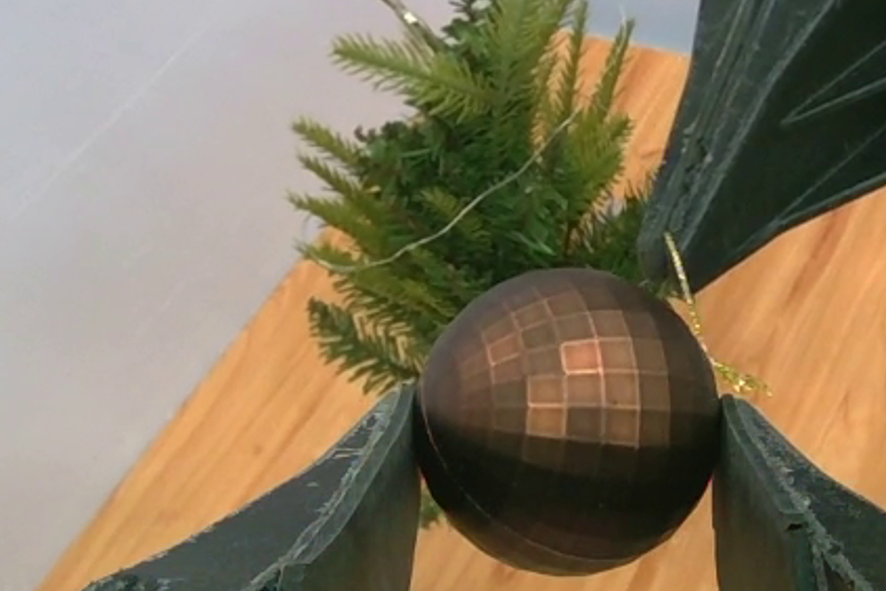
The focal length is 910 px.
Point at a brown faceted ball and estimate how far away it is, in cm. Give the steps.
Location: (570, 405)
Endpoints: (569, 269), (569, 573)
Span in the image = 573 - 269 = 304 px
Actual span: about 4.4 cm
Distance = focal length * actual span / span in the image = 910 * 4.4 / 304 = 13.2 cm
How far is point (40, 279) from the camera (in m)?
0.65
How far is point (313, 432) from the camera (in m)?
0.75
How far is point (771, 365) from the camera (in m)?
0.71
